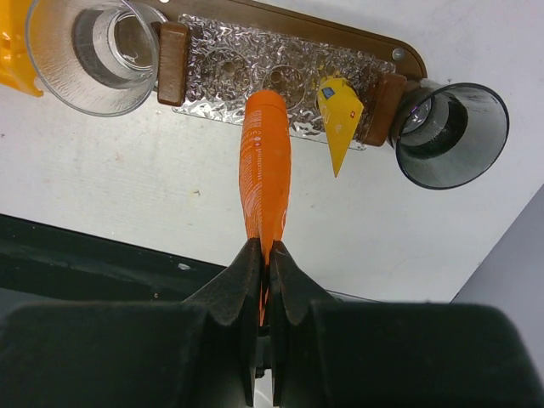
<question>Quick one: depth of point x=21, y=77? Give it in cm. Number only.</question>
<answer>29.6</answer>
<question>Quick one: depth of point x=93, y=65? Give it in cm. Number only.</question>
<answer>26.8</answer>
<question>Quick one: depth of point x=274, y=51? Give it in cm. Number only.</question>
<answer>25.6</answer>
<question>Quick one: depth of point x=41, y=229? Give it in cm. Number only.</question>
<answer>44.7</answer>
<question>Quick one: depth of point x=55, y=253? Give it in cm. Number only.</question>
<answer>46.8</answer>
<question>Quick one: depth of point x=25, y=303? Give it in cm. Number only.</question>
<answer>51.4</answer>
